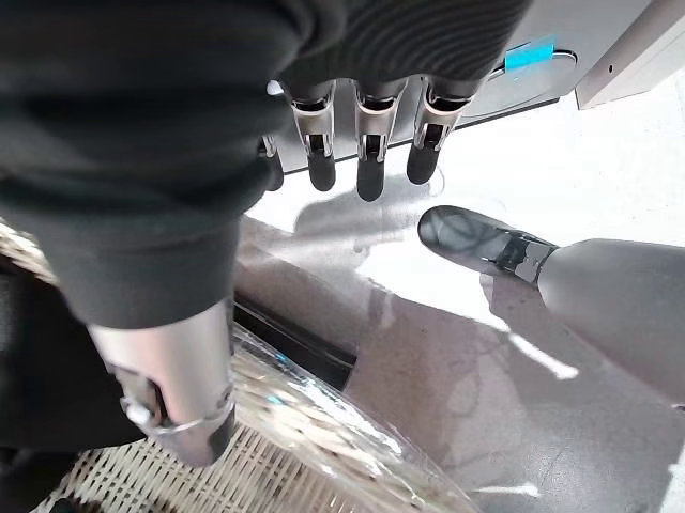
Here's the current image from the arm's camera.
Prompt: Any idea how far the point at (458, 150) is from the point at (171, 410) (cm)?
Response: 47.6 centimeters or so.

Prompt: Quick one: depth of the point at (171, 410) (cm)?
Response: Depth: 7.1 centimeters.

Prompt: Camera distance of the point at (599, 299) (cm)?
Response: It's 21.5 centimeters away.

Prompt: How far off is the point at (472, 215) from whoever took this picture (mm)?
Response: It's 439 millimeters away.

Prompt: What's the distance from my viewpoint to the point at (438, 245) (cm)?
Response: 45.6 centimeters or so.

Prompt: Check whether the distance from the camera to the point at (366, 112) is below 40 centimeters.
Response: yes

